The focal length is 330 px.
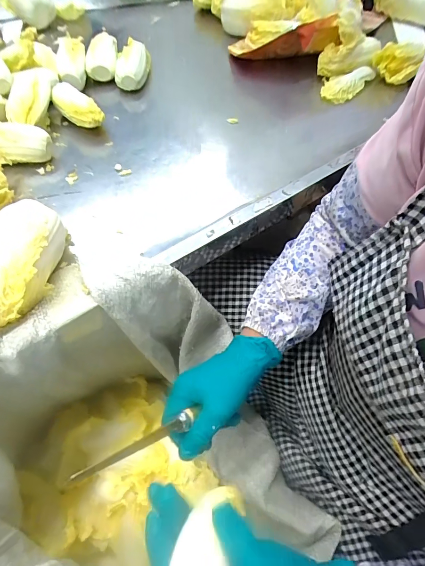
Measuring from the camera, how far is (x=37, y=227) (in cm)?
33.8

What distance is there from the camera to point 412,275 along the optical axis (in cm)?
22.9

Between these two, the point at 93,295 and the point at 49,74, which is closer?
the point at 93,295

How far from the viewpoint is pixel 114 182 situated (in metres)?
0.472

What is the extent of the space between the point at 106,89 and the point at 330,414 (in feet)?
2.082

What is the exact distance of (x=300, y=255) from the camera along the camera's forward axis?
384mm

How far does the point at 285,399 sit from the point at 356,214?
278 millimetres

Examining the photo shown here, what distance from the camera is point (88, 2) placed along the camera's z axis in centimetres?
82.4

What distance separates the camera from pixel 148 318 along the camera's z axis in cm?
37.4

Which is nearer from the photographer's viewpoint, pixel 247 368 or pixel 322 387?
pixel 247 368

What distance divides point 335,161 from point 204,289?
248mm

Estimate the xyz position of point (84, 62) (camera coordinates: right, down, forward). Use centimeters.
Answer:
(-22.5, -38.7, 58.6)

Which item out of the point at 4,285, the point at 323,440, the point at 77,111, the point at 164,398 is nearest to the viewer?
the point at 4,285

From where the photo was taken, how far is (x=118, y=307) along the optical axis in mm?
348

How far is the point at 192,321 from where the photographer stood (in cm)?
40.0

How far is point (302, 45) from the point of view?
0.573 metres

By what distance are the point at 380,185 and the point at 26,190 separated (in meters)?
0.436

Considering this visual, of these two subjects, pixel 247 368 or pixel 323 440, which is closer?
pixel 247 368

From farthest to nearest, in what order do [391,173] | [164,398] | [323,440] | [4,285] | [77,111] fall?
[164,398]
[77,111]
[323,440]
[4,285]
[391,173]

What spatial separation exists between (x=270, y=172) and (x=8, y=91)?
16.62 inches

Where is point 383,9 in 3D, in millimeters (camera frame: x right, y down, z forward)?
(363, -579, 708)

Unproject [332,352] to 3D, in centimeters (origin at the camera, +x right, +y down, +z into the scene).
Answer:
(15.1, 8.8, 42.1)
